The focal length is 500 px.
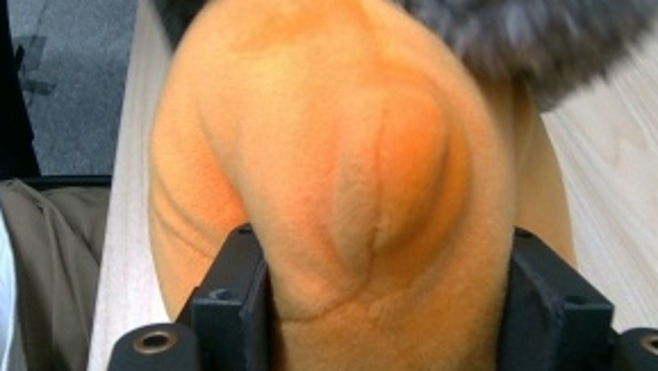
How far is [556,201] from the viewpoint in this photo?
0.383 ft

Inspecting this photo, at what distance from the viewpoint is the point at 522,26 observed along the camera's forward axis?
0.316 feet

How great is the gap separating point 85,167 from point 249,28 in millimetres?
1139

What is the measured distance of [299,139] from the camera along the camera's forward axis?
7.5 centimetres

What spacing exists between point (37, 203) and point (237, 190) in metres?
0.260

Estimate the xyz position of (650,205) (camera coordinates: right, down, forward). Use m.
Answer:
(0.148, 0.010, 0.226)

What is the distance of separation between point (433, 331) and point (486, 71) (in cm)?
4.5

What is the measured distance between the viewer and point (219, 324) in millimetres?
69

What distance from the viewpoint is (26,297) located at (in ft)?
0.851

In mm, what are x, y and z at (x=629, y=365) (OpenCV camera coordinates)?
(39, 23, 62)

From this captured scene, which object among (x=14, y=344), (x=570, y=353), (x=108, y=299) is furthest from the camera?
(x=14, y=344)

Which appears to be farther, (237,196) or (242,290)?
(237,196)

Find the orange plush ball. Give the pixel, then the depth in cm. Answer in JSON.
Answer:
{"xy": [360, 210], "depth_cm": 7.1}

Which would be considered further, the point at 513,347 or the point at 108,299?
the point at 108,299

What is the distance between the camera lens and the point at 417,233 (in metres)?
0.075

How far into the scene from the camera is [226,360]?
0.230 ft

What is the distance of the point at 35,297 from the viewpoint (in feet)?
0.860

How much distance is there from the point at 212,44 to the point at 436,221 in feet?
0.164
